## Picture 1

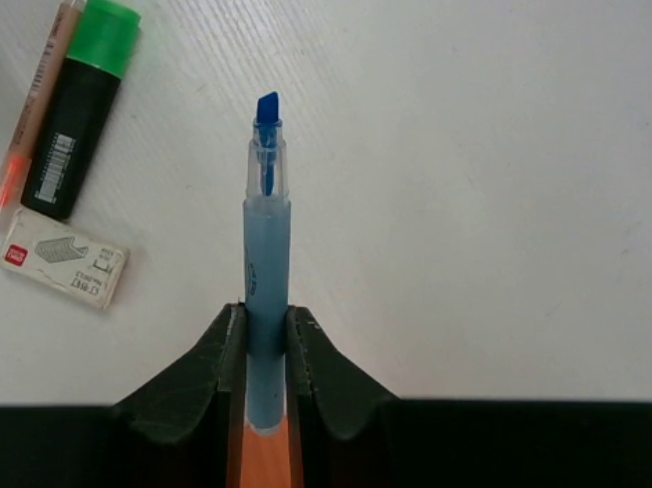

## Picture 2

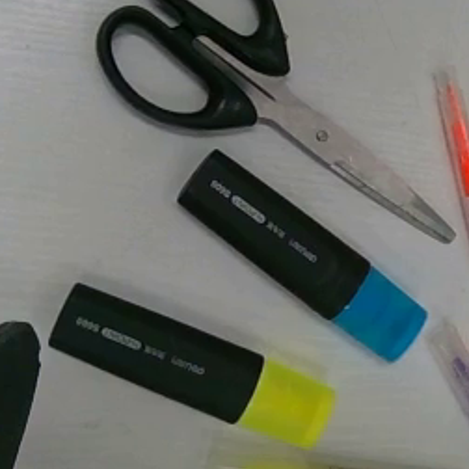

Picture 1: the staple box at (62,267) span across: 1 inch
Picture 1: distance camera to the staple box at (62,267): 10 inches
